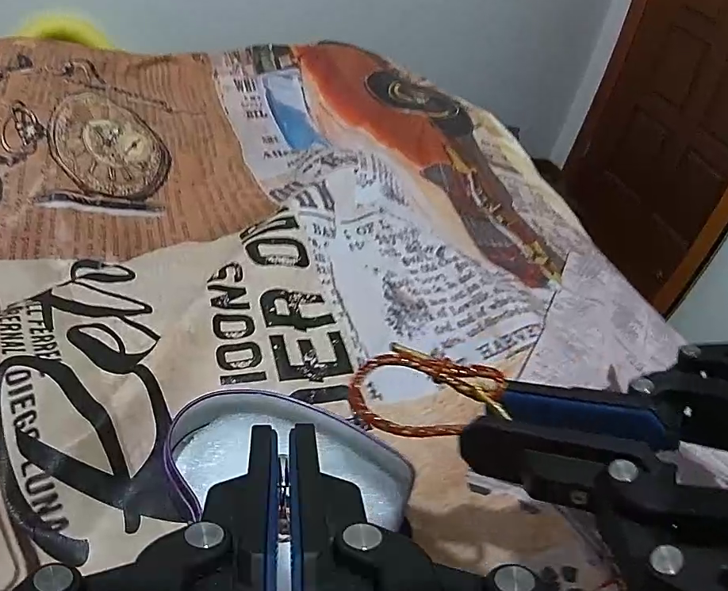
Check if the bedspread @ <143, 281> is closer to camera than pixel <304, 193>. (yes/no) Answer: yes
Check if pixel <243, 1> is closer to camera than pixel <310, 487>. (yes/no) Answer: no
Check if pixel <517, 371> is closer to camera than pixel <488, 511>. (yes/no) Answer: no
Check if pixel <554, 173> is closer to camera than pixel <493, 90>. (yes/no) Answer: no
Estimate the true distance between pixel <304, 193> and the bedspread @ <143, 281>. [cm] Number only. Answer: 13.8
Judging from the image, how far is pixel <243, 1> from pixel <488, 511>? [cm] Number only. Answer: 132.3
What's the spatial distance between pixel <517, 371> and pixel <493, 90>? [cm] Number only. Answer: 177.6
